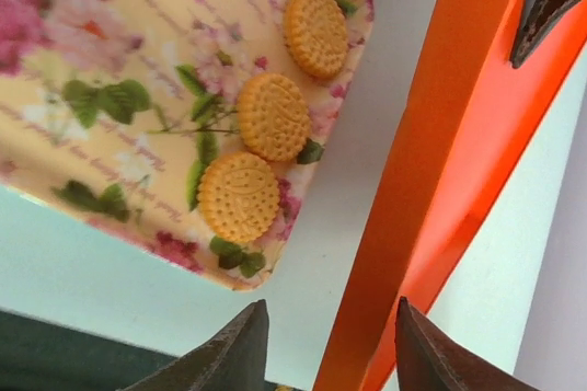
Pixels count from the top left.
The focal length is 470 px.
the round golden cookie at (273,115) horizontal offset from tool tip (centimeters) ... left: 3.3
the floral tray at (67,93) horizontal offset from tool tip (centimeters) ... left: 10.7
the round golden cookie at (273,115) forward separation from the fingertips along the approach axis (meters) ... 0.142
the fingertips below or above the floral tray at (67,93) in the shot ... below
